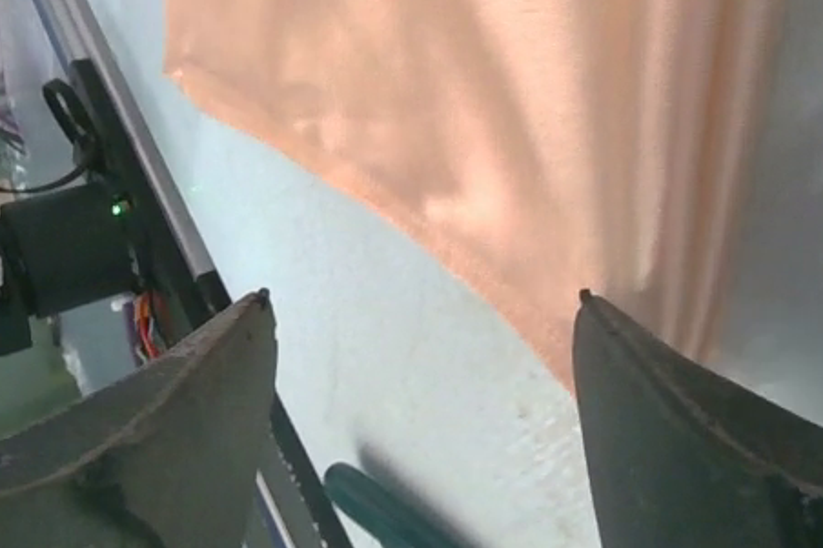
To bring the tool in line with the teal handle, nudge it left.
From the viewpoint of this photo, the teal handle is 26 centimetres away.
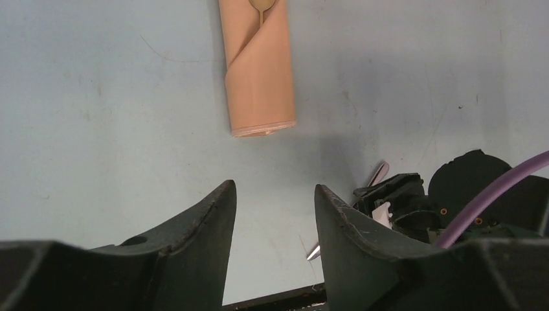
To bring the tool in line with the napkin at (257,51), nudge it left.
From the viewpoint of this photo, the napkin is 34 centimetres away.
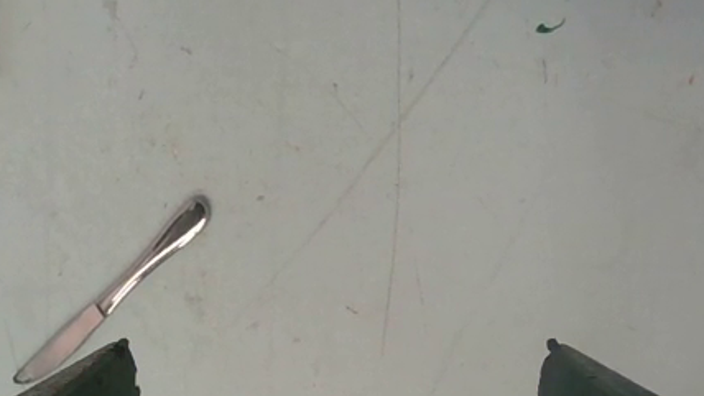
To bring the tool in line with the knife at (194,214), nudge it left.
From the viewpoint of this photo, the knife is 39 centimetres away.
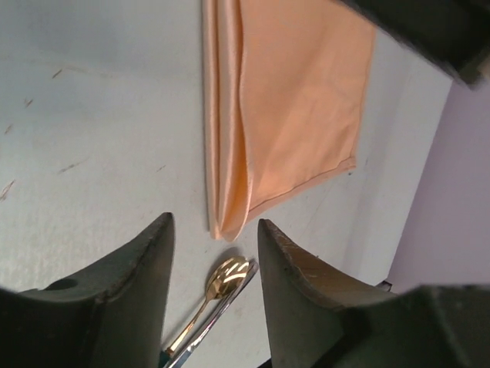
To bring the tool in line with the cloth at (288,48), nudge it right.
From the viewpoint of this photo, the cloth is 27 centimetres away.
